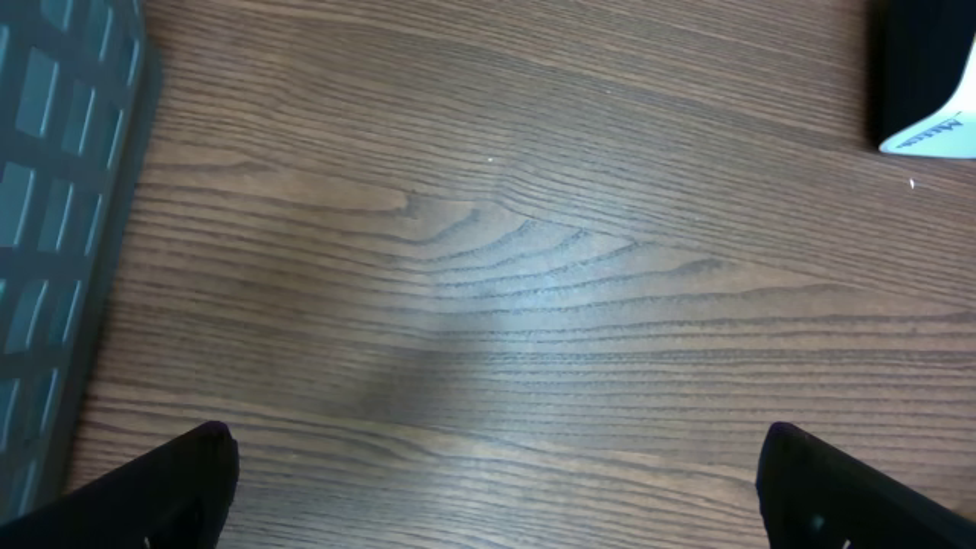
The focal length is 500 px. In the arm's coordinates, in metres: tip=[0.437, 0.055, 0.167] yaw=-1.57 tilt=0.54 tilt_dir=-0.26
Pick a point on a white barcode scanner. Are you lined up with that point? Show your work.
White barcode scanner: at (926, 121)
Where the gripper would land: (438, 359)
Offset right in the picture ≈ 0.263 m
Offset up in the picture ≈ 0.132 m
Picture right, in the arm's axes = (cos(yaw), sin(yaw)) = (cos(-1.57), sin(-1.57)) = (0.001, -1.000)
Picture up, in the arm's axes = (-sin(yaw), cos(yaw)) = (1.000, 0.001)
Move = offset right × picture right + offset up × picture up = 0.263 × (0.001, -1.000) + 0.132 × (1.000, 0.001) = (0.132, -0.263) m
Goal = tip + move = (0.437, 0.055) + (0.132, -0.263) = (0.569, -0.208) m
Length of the move = √(0.132² + (-0.263)²) = 0.294 m
Lined up (within 0.02 m)? 0.294 ≥ 0.02, so no
